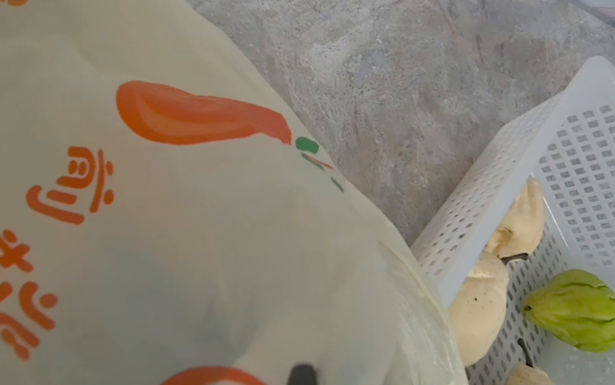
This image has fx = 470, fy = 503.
**Quick one: depth of the white perforated basket at (x=596, y=84)? A rough figure will do.**
39 cm

**The green pear at (x=578, y=309) is how far from the camera? A rough figure will do.**
43 cm

**Guess how far the point at (x=397, y=148) is from the lens. A rough figure will do.**
38 cm

